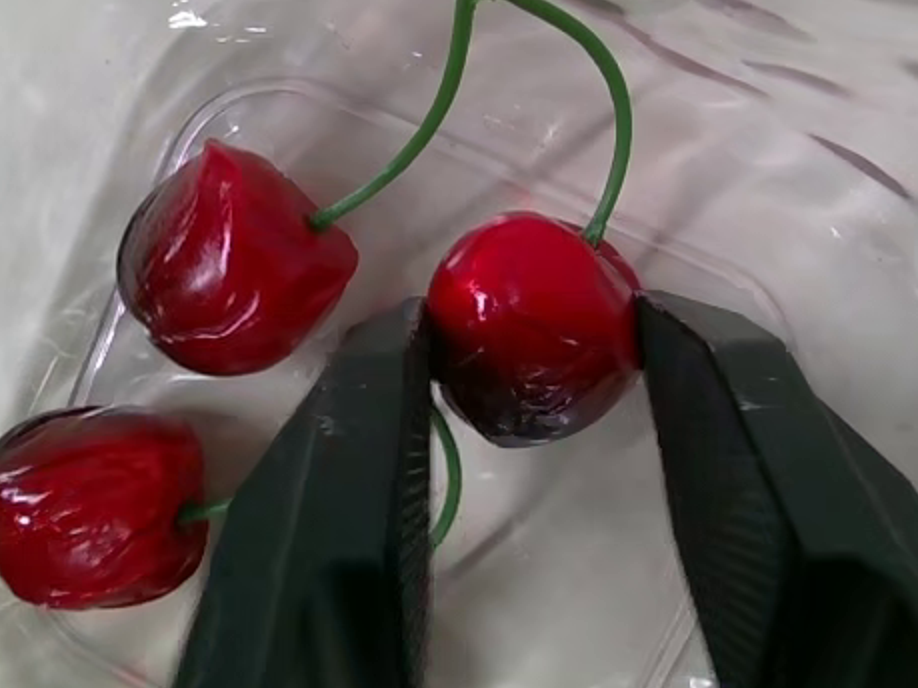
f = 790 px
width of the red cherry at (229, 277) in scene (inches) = 1.1
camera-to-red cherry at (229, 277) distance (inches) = 4.0
